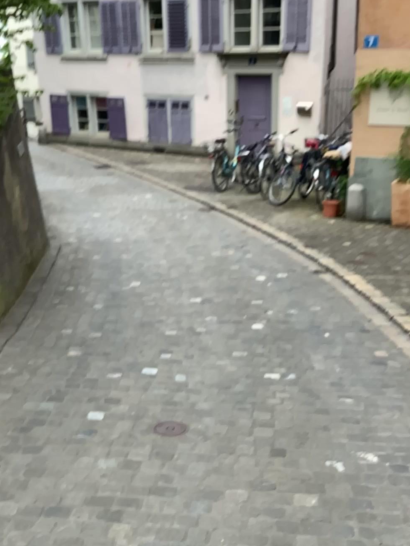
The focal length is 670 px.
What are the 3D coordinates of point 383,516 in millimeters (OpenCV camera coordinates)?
(699, 953, 2621)

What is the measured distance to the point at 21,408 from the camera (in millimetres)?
3534

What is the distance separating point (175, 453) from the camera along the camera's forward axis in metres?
3.11

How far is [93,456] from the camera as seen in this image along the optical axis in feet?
10.1

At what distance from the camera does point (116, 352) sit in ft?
14.2

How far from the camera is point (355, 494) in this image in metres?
2.79

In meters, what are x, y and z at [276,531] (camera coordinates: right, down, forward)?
(0.27, 0.97, 2.51)

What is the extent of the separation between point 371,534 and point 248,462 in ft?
2.29

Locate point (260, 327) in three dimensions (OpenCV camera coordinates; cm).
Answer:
(40, 39, 477)

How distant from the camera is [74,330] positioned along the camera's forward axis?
4.61 meters

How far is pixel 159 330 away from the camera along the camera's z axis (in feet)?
15.4

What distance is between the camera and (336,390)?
3.89 m

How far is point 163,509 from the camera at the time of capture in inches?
104

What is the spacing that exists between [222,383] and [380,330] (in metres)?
1.38
